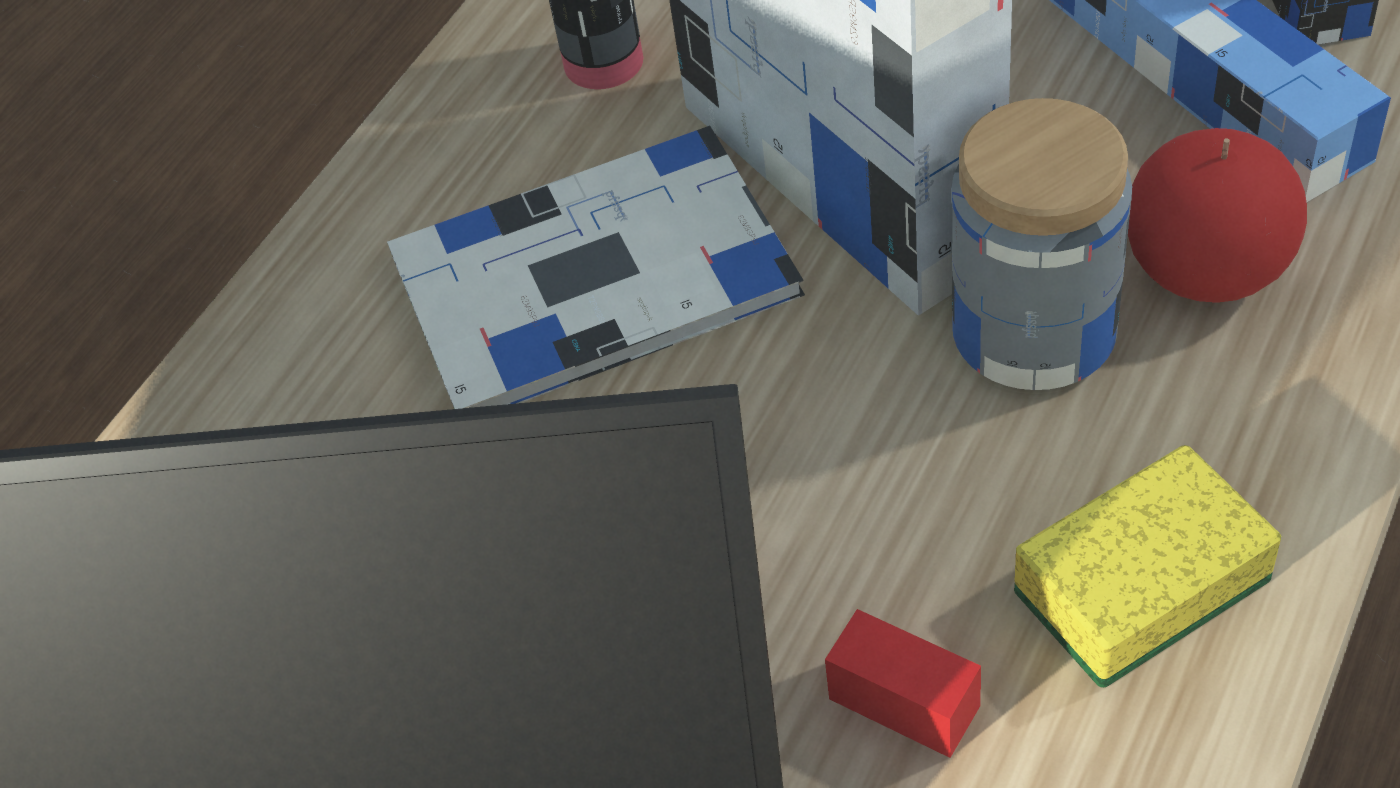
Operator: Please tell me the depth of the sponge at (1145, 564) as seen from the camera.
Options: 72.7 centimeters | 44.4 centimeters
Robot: 72.7 centimeters
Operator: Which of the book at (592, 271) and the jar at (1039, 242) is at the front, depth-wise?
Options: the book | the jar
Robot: the jar
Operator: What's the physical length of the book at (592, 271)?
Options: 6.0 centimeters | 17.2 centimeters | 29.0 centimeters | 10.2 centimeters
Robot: 17.2 centimeters
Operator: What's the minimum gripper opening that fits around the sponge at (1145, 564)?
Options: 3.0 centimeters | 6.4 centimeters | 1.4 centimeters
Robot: 6.4 centimeters
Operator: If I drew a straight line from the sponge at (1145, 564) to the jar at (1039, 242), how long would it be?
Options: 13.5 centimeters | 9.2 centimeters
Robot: 13.5 centimeters
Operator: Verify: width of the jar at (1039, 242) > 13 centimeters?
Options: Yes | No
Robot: No
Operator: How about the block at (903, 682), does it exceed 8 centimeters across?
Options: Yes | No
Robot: No
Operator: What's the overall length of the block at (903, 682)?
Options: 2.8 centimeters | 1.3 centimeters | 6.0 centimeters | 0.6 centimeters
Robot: 6.0 centimeters
